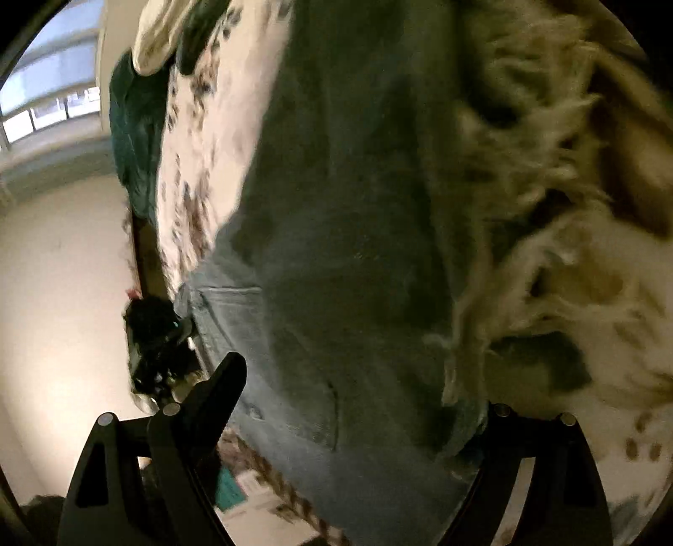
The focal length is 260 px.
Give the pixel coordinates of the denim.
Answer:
(337, 252)

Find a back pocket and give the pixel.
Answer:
(236, 307)

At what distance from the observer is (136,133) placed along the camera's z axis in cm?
62.1

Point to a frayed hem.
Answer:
(526, 210)

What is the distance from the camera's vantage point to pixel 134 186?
89.0 cm

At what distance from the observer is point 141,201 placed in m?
0.99
